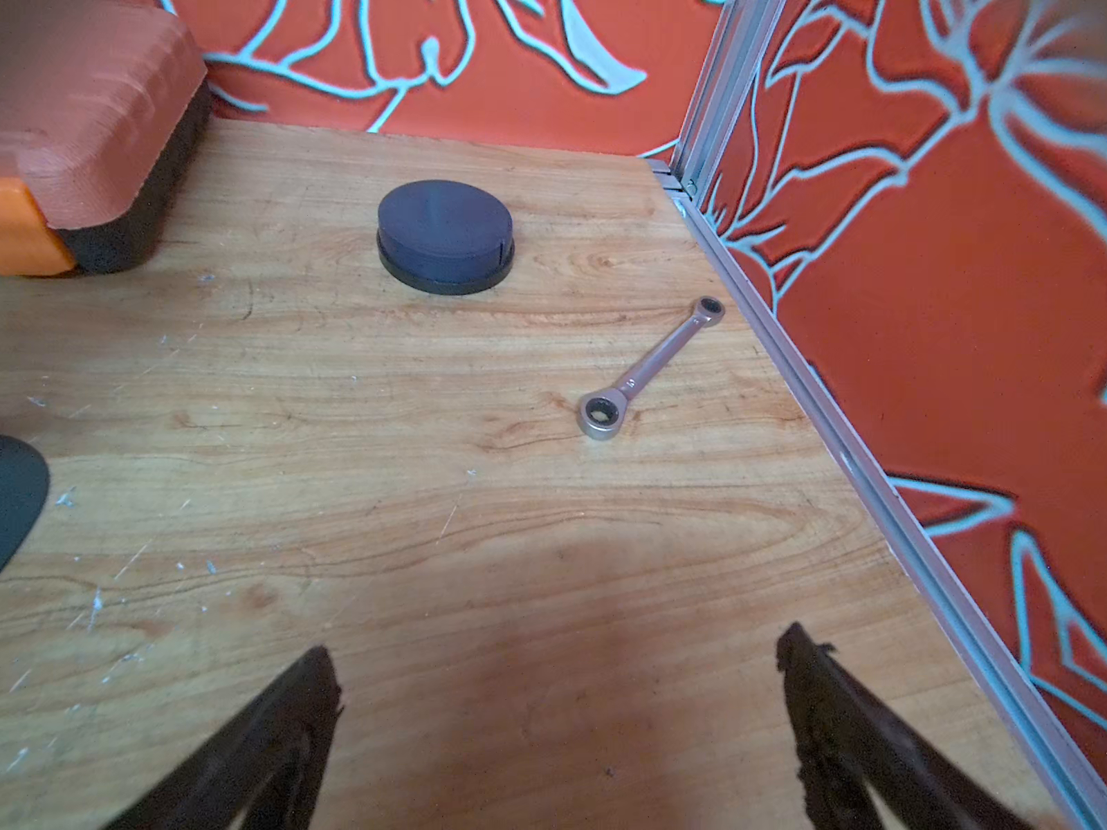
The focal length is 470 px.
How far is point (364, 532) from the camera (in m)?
0.178
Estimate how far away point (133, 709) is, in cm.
13.4
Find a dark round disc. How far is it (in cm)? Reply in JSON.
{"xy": [446, 226], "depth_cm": 27.4}
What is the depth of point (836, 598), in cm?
20.0
